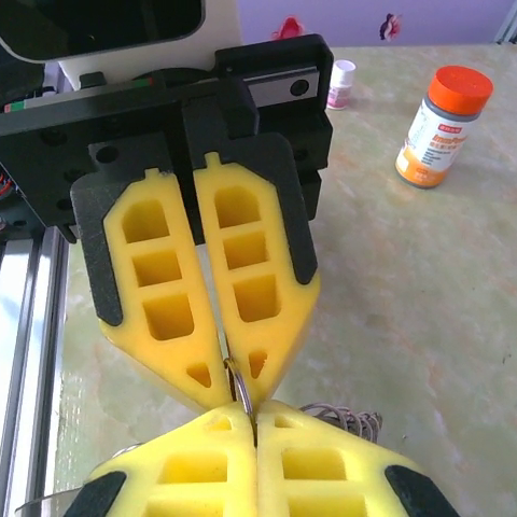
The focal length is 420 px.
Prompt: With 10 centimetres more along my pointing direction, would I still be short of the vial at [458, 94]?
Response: yes

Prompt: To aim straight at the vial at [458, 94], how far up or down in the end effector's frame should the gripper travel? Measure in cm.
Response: 5.1 centimetres up

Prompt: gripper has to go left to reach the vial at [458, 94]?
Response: no

